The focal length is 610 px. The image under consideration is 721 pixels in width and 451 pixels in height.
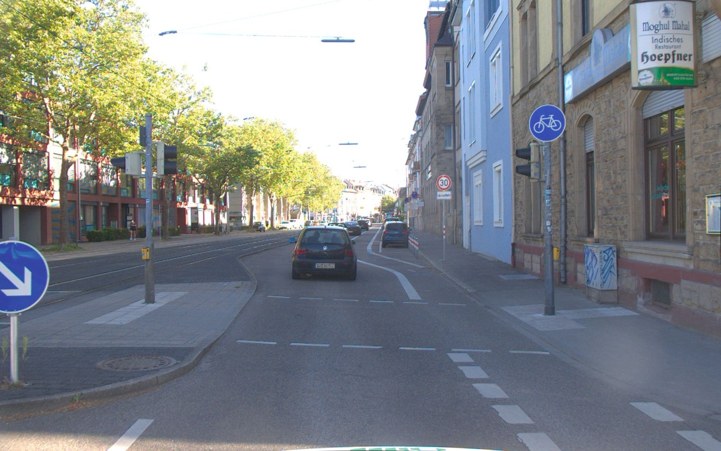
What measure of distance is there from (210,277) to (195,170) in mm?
51310

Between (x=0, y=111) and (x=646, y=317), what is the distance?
119 feet

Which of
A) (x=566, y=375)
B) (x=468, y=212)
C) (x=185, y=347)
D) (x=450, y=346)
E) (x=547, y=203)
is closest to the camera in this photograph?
(x=566, y=375)

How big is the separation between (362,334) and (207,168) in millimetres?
60052

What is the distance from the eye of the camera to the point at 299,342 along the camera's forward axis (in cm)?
812

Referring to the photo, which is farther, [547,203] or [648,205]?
[547,203]

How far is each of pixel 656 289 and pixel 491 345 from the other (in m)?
3.87

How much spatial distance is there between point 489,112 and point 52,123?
101 ft

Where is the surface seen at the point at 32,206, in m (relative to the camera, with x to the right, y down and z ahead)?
(-23.07, -1.01, 41.88)

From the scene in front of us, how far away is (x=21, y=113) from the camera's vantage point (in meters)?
35.2

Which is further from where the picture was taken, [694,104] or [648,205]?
[648,205]

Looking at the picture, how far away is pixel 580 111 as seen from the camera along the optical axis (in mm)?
13293

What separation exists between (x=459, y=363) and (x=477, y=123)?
770 inches

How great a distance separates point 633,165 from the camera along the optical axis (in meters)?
10.6

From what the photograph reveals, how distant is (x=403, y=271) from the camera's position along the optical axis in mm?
19560

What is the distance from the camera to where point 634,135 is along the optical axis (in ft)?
34.5

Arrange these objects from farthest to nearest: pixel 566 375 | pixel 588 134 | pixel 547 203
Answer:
pixel 547 203
pixel 588 134
pixel 566 375

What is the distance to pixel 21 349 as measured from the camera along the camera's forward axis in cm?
709

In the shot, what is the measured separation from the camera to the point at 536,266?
16586mm

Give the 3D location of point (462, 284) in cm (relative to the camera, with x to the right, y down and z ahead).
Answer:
(241, 151, 1531)

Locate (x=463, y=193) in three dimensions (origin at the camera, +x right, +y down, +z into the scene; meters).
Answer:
(5.16, -1.42, 32.23)

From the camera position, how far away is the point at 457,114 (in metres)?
35.7
